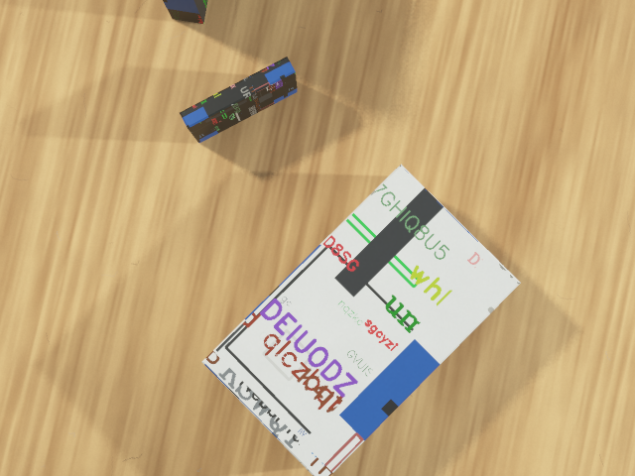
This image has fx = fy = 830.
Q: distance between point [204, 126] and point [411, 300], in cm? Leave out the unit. 14
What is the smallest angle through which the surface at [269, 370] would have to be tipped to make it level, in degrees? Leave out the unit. 0
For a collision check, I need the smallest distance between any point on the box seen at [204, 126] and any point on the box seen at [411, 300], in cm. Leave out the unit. 7
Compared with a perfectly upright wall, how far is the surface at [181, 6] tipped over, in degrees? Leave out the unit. 0
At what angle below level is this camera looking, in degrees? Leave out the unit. 86
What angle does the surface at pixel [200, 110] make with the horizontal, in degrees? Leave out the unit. 1
